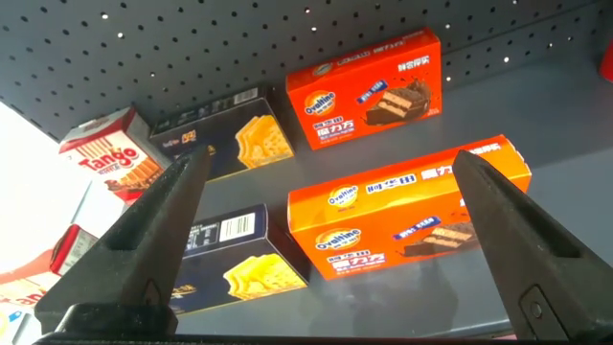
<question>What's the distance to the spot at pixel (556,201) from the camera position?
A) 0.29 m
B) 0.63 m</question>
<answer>A)</answer>
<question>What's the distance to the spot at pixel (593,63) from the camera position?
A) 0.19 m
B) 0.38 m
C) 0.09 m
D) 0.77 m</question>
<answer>B)</answer>
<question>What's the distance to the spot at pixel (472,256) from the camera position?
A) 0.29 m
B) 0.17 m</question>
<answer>A)</answer>
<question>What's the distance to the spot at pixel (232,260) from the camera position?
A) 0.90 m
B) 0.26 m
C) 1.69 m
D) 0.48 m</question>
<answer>B)</answer>
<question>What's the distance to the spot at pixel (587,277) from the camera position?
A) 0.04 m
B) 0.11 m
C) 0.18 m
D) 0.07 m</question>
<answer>D)</answer>
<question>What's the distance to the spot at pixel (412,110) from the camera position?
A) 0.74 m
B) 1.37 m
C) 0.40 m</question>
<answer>C)</answer>
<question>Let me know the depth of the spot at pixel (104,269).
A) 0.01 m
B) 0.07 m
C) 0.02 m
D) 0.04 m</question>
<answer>B)</answer>
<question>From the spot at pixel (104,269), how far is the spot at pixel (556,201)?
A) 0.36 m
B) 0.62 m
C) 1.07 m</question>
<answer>A)</answer>
